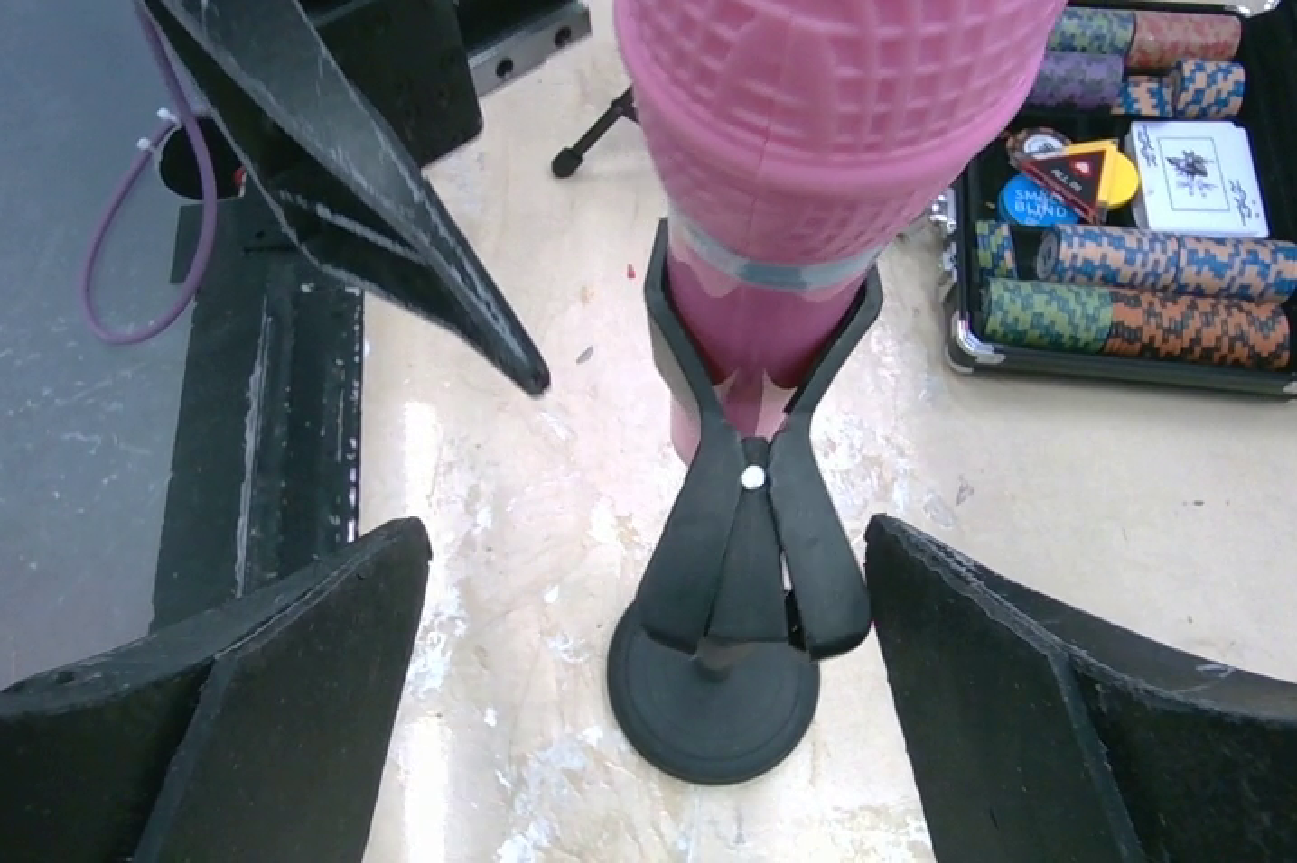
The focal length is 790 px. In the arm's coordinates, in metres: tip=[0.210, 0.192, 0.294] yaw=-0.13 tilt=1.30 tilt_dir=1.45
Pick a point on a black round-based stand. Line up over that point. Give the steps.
Black round-based stand: at (712, 719)
Going straight down, the gripper lands at: (640, 579)
Offset right in the picture ≈ 0.024 m
Offset up in the picture ≈ 0.012 m (as if seen from straight overhead; perspective puts the point's pixel below the landing spot)
Picture right, in the arm's axes = (cos(yaw), sin(yaw)) = (cos(-0.13), sin(-0.13)) = (0.992, -0.130)
Picture up, in the arm's axes = (-sin(yaw), cos(yaw)) = (0.130, 0.992)
Move = offset right · picture right + offset up · picture up = 0.024 · (0.992, -0.130) + 0.012 · (0.130, 0.992) = (0.025, 0.009) m
Goal = tip + move = (0.210, 0.192) + (0.025, 0.009) = (0.235, 0.201) m
Distance to move = √(0.025² + 0.009²) = 0.027 m
Lined up before the move (within 0.02 m)? 0.027 ≥ 0.02, so no
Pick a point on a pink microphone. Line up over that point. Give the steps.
Pink microphone: at (824, 103)
Going straight down, the gripper lands at: (640, 579)
Offset right in the picture ≈ 0.023 m
Offset up in the picture ≈ 0.020 m
Picture right, in the arm's axes = (cos(yaw), sin(yaw)) = (cos(-0.13), sin(-0.13)) = (0.992, -0.130)
Picture up, in the arm's axes = (-sin(yaw), cos(yaw)) = (0.130, 0.992)
Move = offset right · picture right + offset up · picture up = 0.023 · (0.992, -0.130) + 0.020 · (0.130, 0.992) = (0.025, 0.017) m
Goal = tip + move = (0.210, 0.192) + (0.025, 0.017) = (0.235, 0.209) m
Distance to move = √(0.025² + 0.017²) = 0.030 m
Lined up before the move (within 0.02 m)? 0.030 ≥ 0.02, so no
